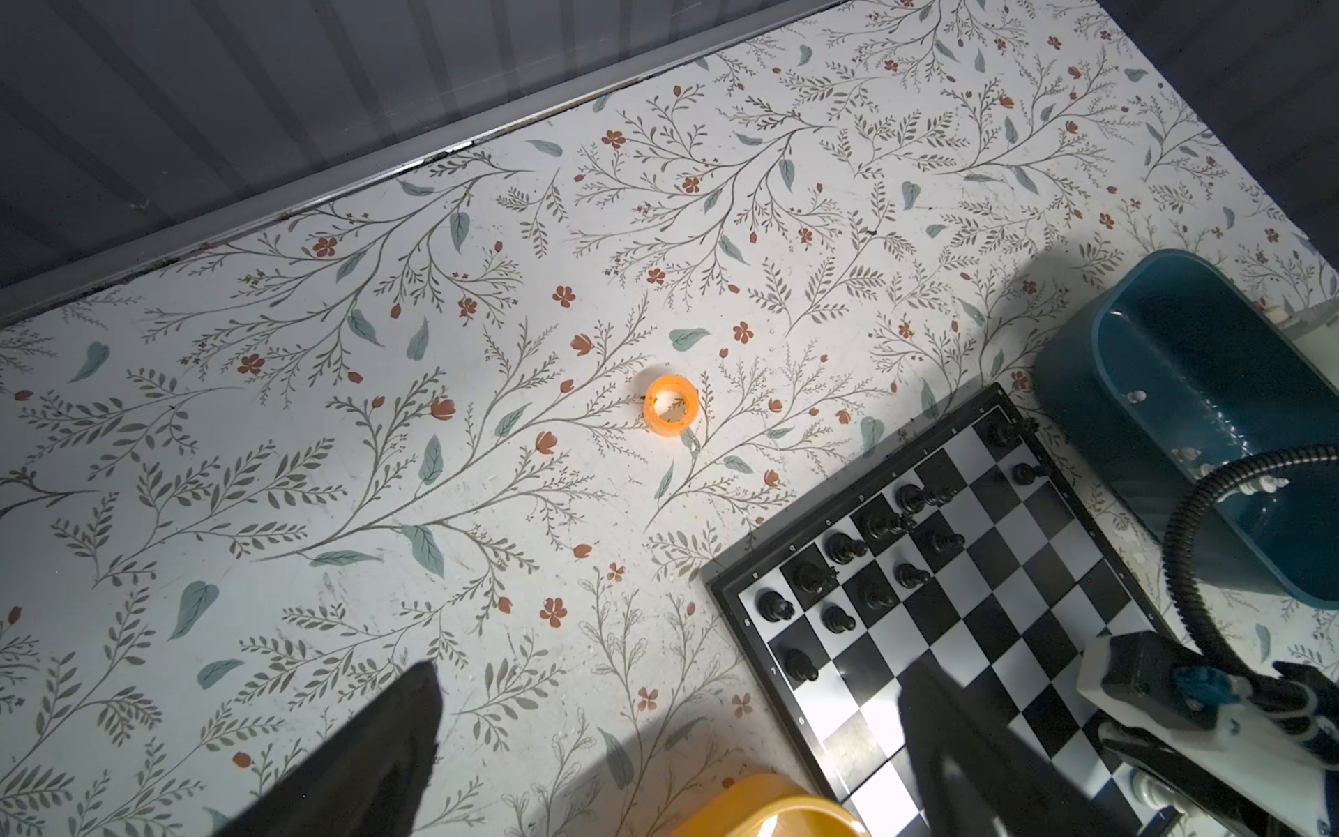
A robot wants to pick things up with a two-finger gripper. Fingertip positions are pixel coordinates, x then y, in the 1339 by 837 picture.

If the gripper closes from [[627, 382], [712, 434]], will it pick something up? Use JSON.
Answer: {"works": true}

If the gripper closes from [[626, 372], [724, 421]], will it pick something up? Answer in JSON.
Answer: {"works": true}

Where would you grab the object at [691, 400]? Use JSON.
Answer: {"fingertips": [[634, 389], [705, 427]]}

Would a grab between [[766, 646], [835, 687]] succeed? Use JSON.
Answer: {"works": true}

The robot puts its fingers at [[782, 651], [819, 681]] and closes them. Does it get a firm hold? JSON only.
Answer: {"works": true}

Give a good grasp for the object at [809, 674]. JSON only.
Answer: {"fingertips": [[779, 649], [822, 683]]}

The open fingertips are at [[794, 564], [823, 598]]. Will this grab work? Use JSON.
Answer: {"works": true}

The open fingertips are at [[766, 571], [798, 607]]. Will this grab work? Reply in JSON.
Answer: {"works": false, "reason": "slips"}

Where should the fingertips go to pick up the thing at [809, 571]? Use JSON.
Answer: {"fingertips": [[795, 562], [827, 594]]}

